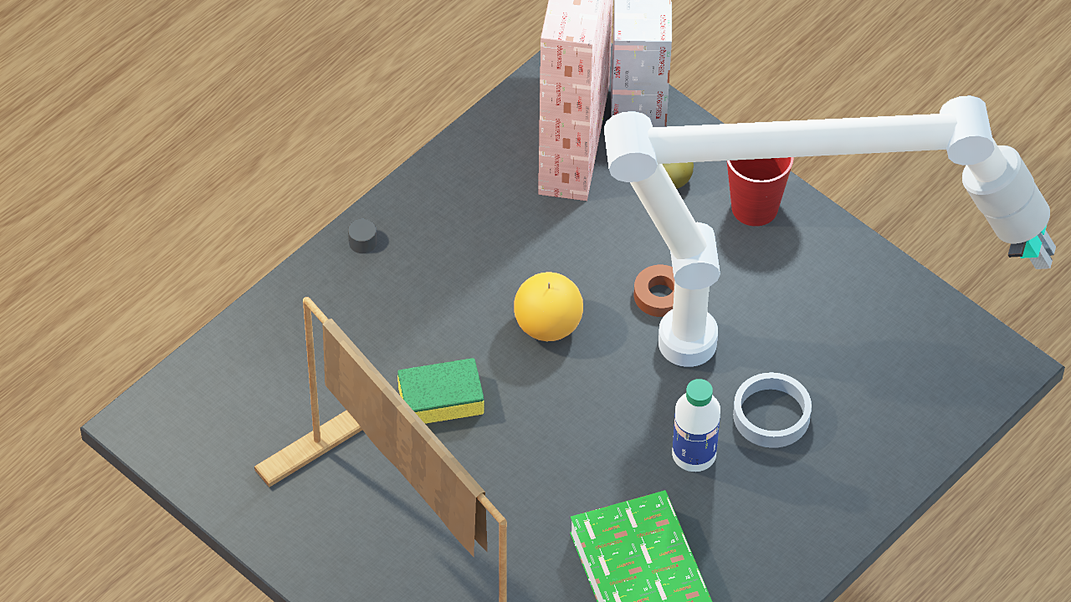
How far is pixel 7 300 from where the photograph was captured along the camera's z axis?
16.528ft

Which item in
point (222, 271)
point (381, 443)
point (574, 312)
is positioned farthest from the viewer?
point (222, 271)

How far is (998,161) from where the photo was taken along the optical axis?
156.72 inches

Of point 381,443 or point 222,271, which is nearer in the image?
point 381,443

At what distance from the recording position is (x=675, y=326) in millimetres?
4151

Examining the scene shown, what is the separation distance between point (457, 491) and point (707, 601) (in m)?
0.368

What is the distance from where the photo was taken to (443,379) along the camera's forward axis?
412.9 centimetres

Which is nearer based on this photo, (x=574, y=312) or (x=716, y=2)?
(x=574, y=312)

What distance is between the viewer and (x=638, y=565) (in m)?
3.979

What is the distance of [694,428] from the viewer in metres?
4.022

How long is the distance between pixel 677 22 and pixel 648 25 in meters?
1.113

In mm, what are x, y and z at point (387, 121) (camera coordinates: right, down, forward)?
(-223, -271, 5237)

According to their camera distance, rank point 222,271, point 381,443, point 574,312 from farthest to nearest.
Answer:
point 222,271, point 574,312, point 381,443

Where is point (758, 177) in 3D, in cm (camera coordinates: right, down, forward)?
(27.7, -15.3, 432.1)

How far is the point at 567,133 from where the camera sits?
4.224 meters

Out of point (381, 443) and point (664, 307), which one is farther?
point (664, 307)

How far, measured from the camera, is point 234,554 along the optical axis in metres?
4.024

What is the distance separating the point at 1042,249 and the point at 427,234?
758 mm

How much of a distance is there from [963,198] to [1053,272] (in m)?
0.182

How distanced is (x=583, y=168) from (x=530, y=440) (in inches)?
14.54

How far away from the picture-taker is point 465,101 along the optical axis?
5.261 m

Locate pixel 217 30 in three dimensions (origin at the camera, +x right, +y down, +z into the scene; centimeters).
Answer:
(-48.9, -41.6, 533.9)

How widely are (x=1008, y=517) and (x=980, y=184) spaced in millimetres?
956
